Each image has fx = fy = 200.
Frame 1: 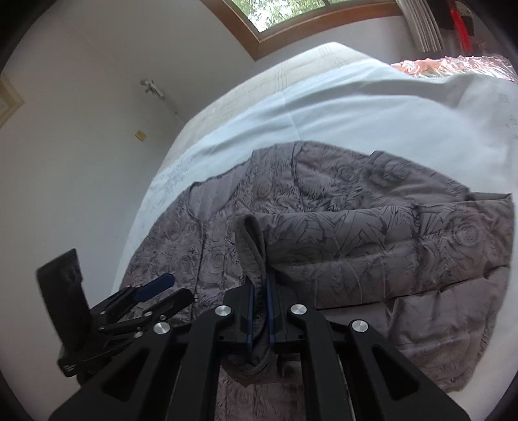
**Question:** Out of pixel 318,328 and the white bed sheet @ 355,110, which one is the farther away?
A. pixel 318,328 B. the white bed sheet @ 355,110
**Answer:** B

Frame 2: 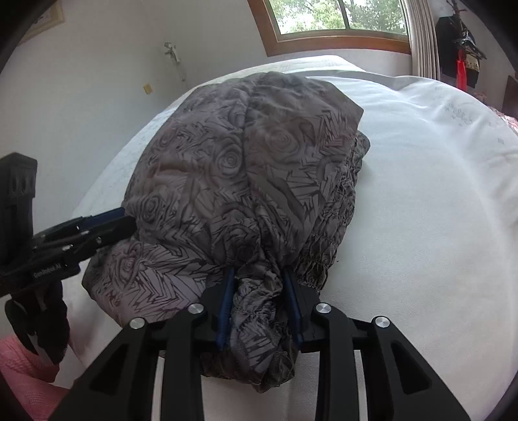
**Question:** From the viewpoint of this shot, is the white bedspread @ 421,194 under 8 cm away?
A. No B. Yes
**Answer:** A

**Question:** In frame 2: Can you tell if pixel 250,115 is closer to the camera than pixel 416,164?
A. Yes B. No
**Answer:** A

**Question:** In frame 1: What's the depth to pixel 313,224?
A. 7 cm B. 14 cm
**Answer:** B

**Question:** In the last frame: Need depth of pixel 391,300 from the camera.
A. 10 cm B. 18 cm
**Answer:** A

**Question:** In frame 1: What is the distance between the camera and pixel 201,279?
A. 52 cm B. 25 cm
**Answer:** B

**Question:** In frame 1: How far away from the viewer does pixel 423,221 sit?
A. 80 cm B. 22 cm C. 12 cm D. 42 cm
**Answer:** C

